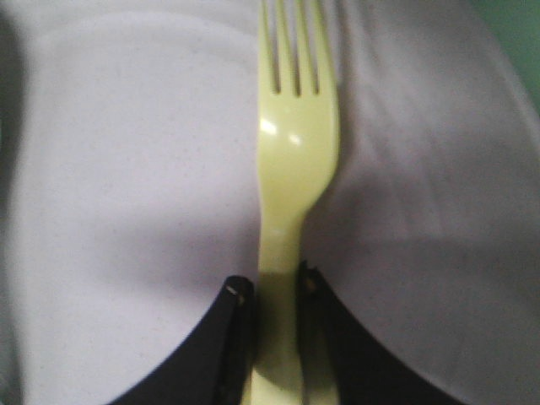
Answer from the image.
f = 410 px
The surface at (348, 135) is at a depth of 4.4 in.
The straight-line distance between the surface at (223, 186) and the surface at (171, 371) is 2.6 in.
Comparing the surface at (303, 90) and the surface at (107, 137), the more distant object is the surface at (107, 137).
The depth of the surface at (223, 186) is 5.0 in.
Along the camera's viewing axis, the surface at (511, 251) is 4.2 in out.
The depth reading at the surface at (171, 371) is 2.8 in.
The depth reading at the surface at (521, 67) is 4.4 in.
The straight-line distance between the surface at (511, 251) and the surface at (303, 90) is 2.6 in.
